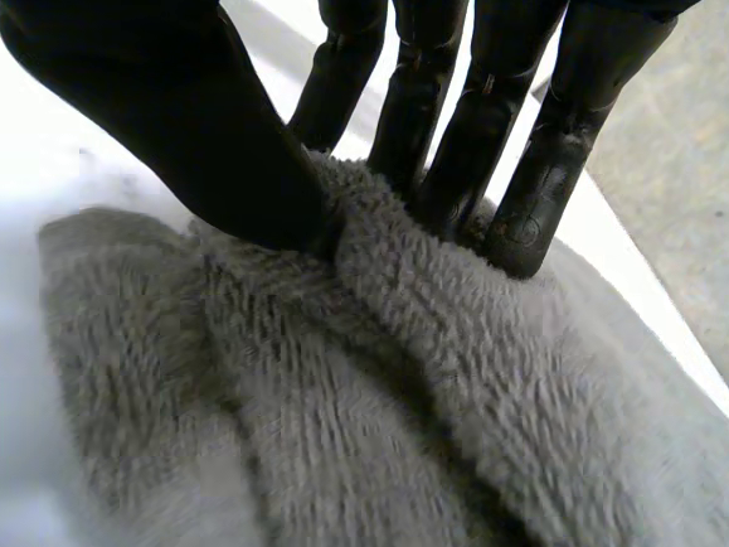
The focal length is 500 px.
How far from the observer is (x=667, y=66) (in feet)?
2.330

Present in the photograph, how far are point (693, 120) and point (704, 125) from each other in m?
0.017

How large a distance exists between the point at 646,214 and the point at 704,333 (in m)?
0.177

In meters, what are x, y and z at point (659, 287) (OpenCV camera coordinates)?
(0.374, 0.018, 0.631)

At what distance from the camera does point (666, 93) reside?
27.67 inches

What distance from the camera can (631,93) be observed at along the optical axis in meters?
0.743

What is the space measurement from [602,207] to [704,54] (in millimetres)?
252

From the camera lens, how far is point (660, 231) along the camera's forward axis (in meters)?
0.668

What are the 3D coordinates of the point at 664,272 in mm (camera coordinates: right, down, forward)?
(394, -1, 653)

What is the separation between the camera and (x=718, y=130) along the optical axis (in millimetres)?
643

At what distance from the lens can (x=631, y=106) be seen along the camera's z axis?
73.8 centimetres

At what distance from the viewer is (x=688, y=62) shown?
0.690m

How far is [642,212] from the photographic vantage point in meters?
0.691

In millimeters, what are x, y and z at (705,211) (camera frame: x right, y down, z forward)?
(435, -79, 632)

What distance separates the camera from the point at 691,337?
597 mm

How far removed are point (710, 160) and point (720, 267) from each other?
144 mm

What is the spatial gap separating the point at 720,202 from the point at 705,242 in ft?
0.175
